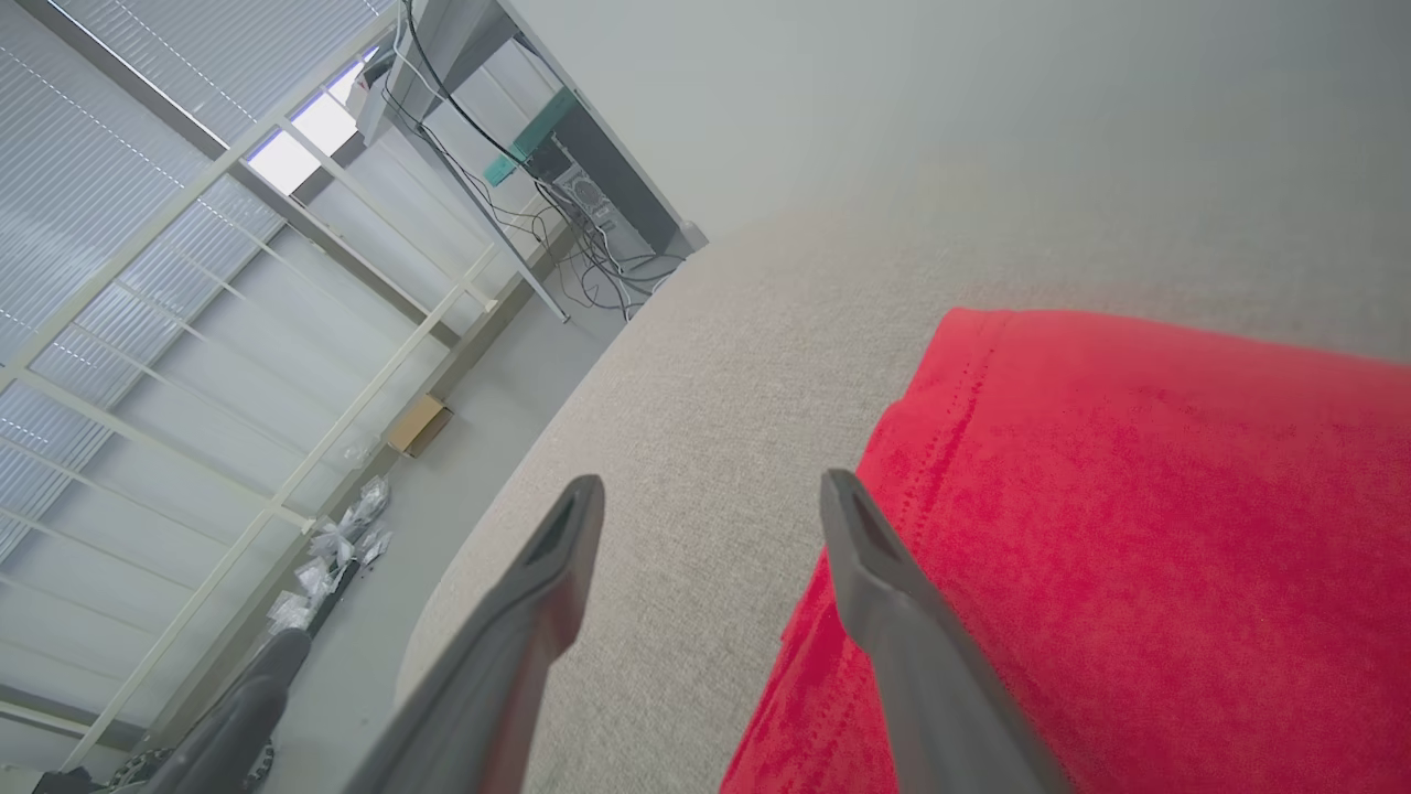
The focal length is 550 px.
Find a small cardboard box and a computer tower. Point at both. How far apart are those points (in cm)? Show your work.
Small cardboard box: at (419, 424), depth ~ 171.2 cm
Computer tower: at (596, 208), depth ~ 137.0 cm
Gap across the image ~ 82.2 cm
Depth gap = 171.2 - 137.0 = 34.2 cm
Total distance = sqrt(gap across the image**2 + depth gap**2) = sqrt(82.2**2 + 34.2**2) = 89.0 cm
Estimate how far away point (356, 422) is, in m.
1.815
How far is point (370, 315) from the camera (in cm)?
180.7
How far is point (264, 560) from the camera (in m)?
1.666
